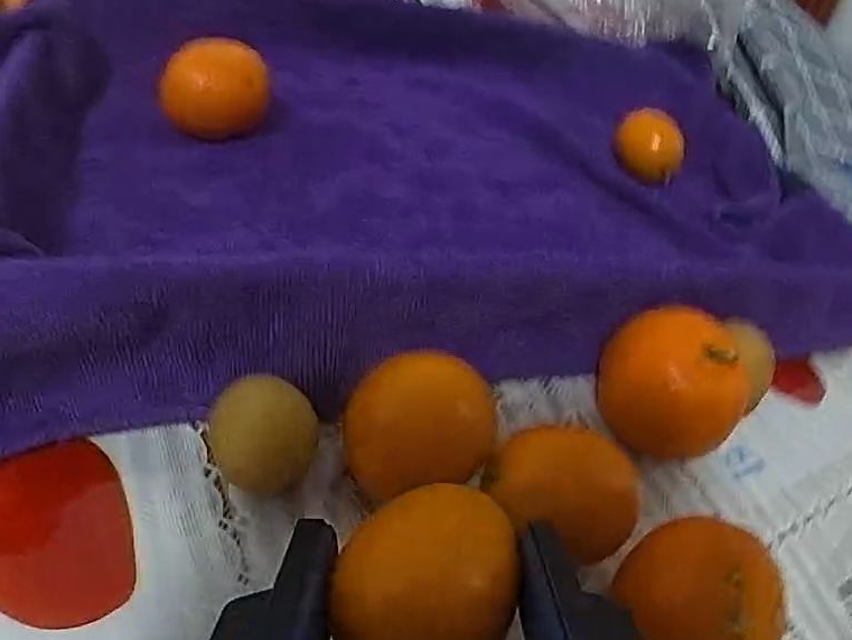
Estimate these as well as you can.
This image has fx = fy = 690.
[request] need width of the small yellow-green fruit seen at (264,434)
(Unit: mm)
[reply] Approx. 24 millimeters.
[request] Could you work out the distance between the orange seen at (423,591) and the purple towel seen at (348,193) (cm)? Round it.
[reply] Approx. 16 centimeters.
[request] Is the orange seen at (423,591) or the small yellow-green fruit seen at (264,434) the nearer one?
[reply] The orange.
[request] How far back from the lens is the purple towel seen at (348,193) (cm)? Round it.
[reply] Approx. 23 centimeters.
